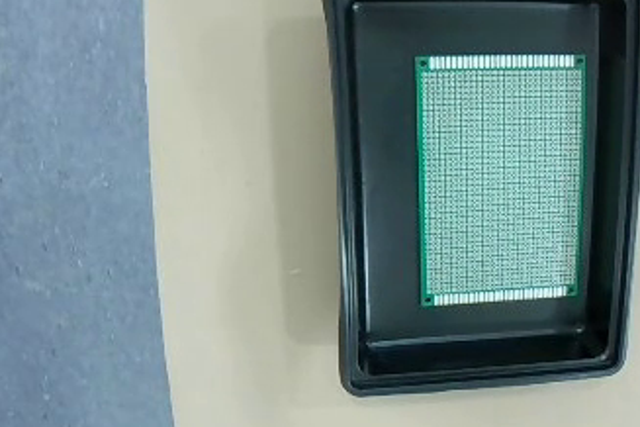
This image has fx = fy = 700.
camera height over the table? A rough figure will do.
Approx. 318 millimeters
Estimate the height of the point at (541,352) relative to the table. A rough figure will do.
Approx. 19 millimeters
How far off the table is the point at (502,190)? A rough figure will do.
Approx. 0 millimeters
